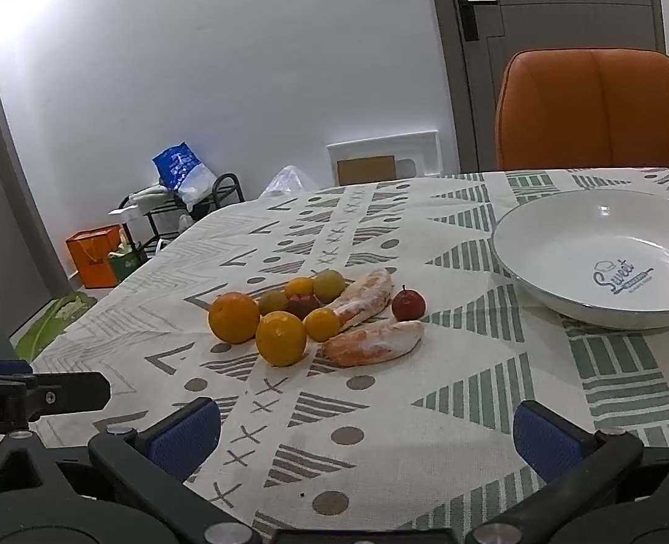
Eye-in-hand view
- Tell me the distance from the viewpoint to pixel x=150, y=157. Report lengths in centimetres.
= 216.2
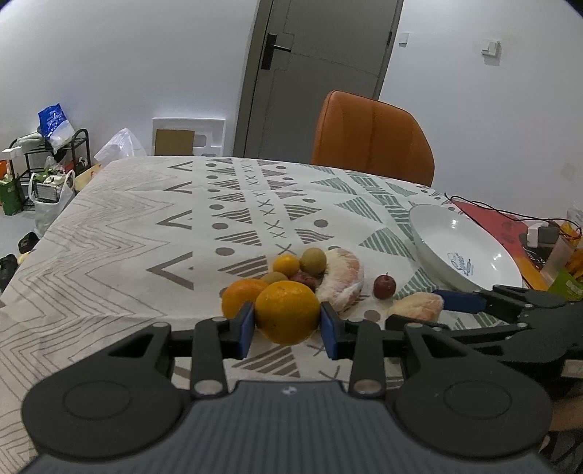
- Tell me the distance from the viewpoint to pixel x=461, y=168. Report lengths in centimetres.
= 100.3
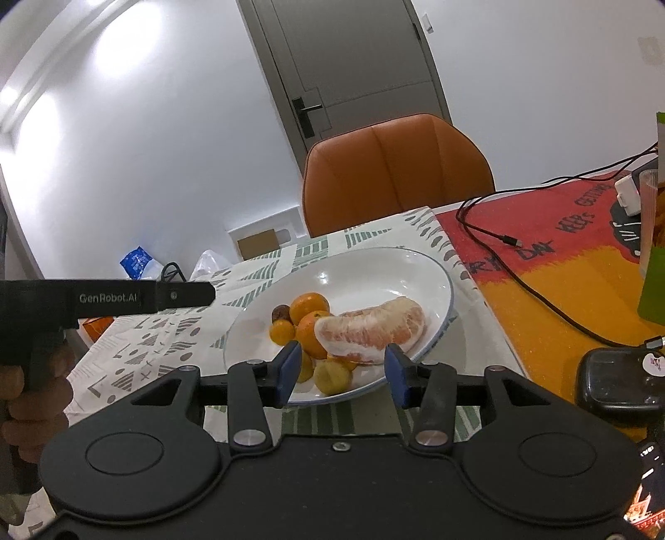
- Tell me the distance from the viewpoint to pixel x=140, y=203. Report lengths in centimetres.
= 168.5
